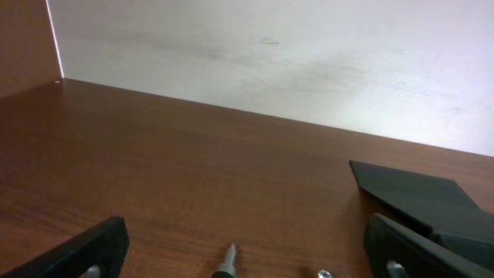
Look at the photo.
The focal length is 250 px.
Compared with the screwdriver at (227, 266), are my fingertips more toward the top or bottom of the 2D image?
top
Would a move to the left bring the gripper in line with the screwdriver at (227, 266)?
yes
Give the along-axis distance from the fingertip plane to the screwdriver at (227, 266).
9.3 cm
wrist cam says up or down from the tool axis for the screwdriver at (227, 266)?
down
